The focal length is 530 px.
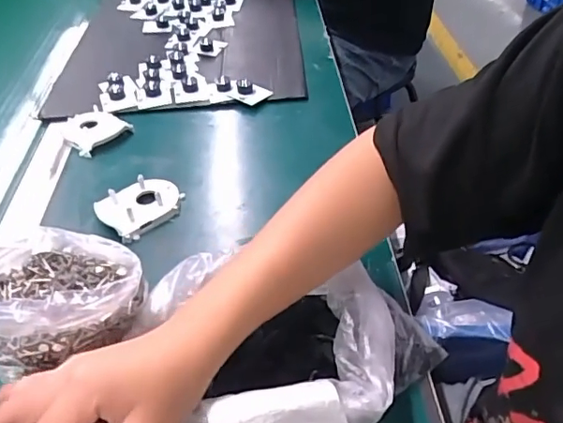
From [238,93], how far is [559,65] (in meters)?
0.484

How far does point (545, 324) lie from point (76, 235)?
31.3cm

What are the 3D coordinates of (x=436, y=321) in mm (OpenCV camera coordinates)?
(175, 124, 598)

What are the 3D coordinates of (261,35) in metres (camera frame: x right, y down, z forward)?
(-0.032, -0.288, 0.858)

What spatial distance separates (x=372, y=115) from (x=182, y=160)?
2.305 ft

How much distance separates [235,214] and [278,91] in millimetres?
225

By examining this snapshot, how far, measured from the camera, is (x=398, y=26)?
1133 millimetres

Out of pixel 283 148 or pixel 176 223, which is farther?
pixel 283 148

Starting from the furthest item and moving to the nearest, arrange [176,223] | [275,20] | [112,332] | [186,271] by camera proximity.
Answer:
[275,20], [176,223], [186,271], [112,332]

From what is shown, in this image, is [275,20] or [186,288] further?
[275,20]

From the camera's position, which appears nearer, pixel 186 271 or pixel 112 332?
pixel 112 332

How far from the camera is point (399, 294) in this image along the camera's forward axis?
0.489 meters

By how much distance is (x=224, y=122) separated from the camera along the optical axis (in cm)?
67.1

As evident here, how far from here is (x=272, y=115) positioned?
67.7 centimetres

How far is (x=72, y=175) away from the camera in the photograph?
0.616 metres

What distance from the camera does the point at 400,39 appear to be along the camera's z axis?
3.804ft

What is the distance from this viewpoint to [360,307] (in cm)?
37.4

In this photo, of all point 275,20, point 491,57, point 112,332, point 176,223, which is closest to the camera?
point 112,332

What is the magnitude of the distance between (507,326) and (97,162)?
1.658 feet

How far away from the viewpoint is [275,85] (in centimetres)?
72.2

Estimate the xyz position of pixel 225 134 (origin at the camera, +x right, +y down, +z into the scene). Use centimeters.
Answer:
(-6.9, -9.5, 65.6)

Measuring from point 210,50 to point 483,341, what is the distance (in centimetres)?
54.8

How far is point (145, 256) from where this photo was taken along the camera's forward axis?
0.512 meters
